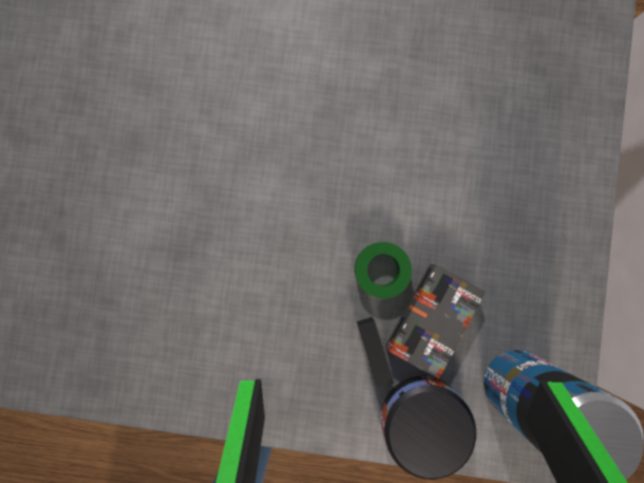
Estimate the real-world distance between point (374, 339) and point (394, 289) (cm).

around 5 cm

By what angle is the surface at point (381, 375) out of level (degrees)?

around 0 degrees

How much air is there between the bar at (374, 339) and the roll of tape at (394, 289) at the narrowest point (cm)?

around 2 cm

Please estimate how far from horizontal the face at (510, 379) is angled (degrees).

around 90 degrees

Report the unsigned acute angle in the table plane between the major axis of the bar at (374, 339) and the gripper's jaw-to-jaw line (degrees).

around 73 degrees

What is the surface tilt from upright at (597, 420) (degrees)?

around 90 degrees

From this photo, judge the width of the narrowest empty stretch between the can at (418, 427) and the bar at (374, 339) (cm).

around 1 cm

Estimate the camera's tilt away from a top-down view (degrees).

around 1 degree

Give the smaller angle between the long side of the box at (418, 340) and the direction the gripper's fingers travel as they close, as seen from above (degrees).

around 61 degrees

